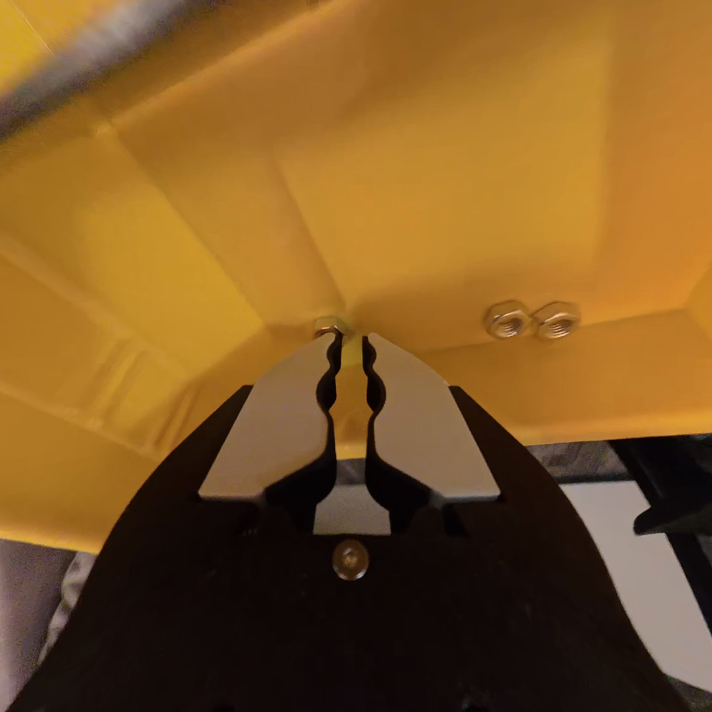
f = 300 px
[request] Which lies at a shorter distance from the camera: the surface at column 224, row 573 or the surface at column 703, row 149?
[reply] surface at column 224, row 573
[request] I want to know how far the surface at column 155, row 80 is from the camera. In centimeters, please.
[reply] 8.2
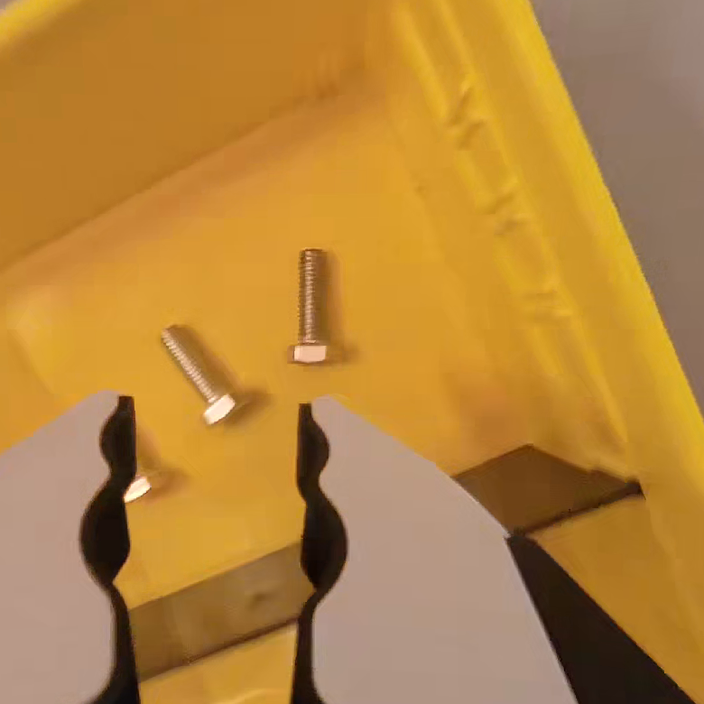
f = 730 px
[request] Which lies at a shorter distance from the camera: the surface at column 540, row 273 or the surface at column 217, row 249?
[reply] surface at column 540, row 273
[request] I want to know how far the surface at column 222, row 166 is from the camera. In centimeters, please.
[reply] 24.4
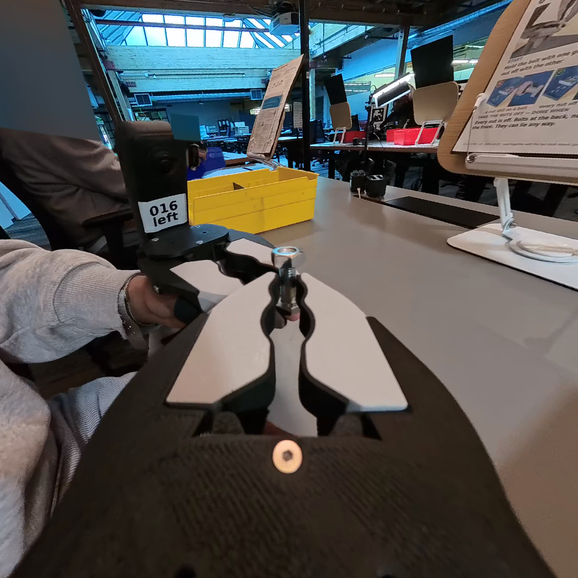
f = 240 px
[request] Which lies at a shorter distance from the camera: the surface at column 163, row 21 or the surface at column 575, row 266?
[reply] surface at column 575, row 266
[request] I want to know how far the surface at column 492, row 340 is from the camera. In centimeters, please.
[reply] 25.0
